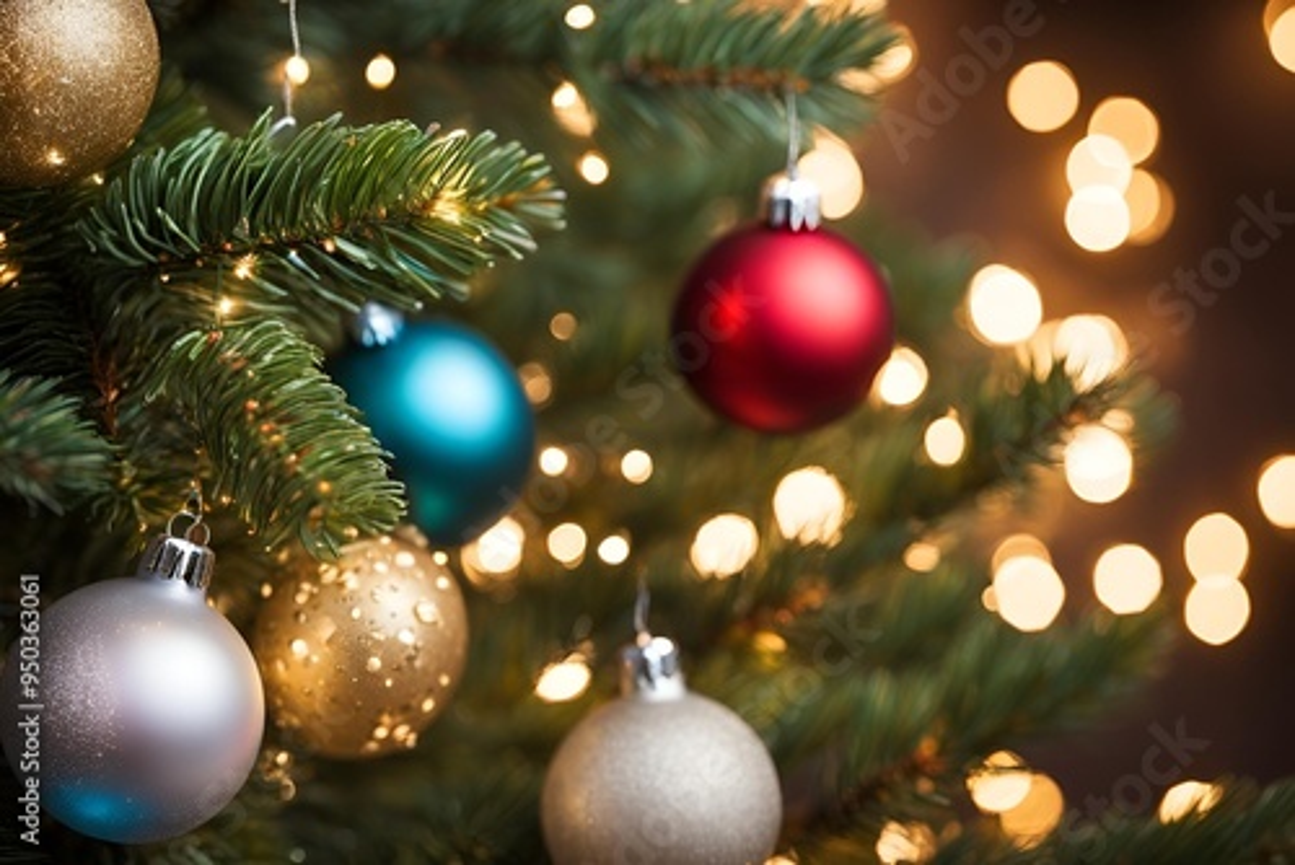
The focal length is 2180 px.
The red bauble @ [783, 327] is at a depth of 63.6 cm.
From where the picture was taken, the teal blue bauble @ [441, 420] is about 59.5 cm away.
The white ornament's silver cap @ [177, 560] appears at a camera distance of 52.7 cm.
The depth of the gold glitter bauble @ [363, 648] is 56.0 cm.
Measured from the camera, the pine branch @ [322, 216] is 51.7 cm away.
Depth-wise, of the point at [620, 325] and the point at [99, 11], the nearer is the point at [99, 11].
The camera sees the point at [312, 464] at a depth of 49.6 cm.
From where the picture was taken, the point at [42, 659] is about 50.9 cm away.
